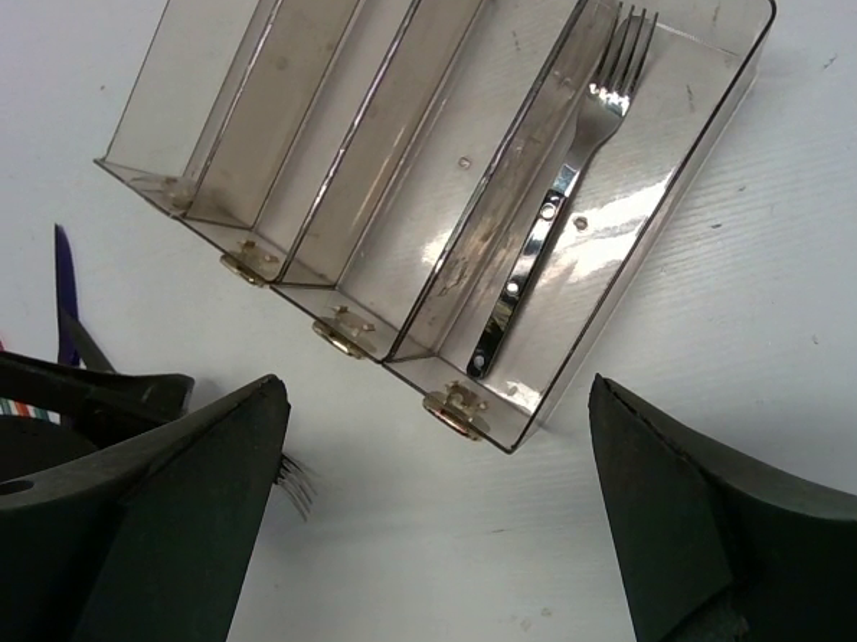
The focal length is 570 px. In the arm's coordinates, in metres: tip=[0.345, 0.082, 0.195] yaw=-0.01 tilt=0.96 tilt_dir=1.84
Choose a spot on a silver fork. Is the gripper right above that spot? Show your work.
Silver fork: at (607, 101)
Going straight down, the gripper lands at: (565, 363)
Gap right in the image ≈ 0.023 m
Gap up in the image ≈ 0.141 m
Image right, in the arm's axes = (cos(yaw), sin(yaw)) = (cos(-0.01), sin(-0.01)) = (1.000, -0.010)
Image up, in the arm's axes = (-sin(yaw), cos(yaw)) = (0.010, 1.000)
Move = gap right × image right + gap up × image up = 0.023 × (1.000, -0.010) + 0.141 × (0.010, 1.000) = (0.024, 0.141) m
Target = tip + move = (0.345, 0.082) + (0.024, 0.141) = (0.369, 0.223) m
Distance to move = √(0.024² + 0.141²) = 0.143 m
Lined up (within 0.02 m)? 0.143 ≥ 0.02, so no
